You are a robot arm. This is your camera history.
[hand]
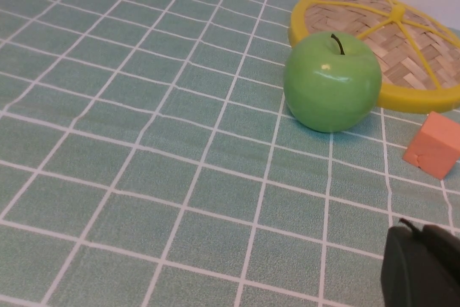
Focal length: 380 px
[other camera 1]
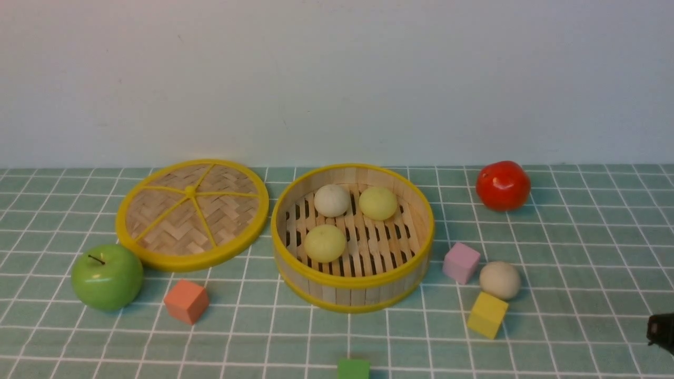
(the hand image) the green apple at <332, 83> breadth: 76 millimetres
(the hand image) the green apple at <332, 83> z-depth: 285 millimetres
